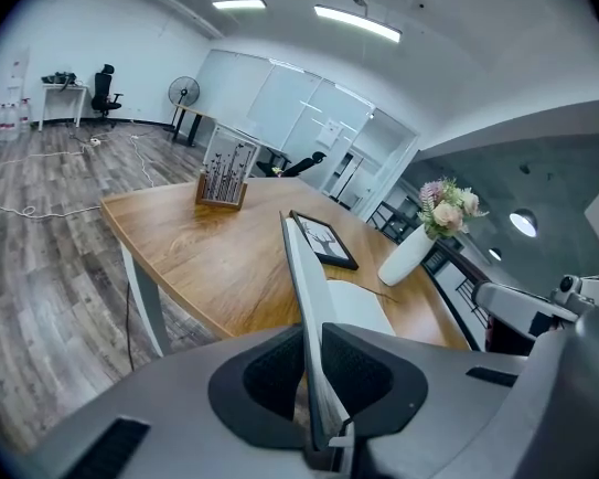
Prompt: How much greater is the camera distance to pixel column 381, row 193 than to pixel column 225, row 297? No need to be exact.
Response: ~9 feet

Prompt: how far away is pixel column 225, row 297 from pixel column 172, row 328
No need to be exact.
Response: ~3 feet

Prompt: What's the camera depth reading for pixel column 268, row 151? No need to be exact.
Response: ~9 feet

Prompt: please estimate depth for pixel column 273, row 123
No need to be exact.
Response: ~10 feet

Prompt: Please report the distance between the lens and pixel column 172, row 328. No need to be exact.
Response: ~2 feet

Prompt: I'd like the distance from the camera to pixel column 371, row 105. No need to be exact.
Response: ~8 feet

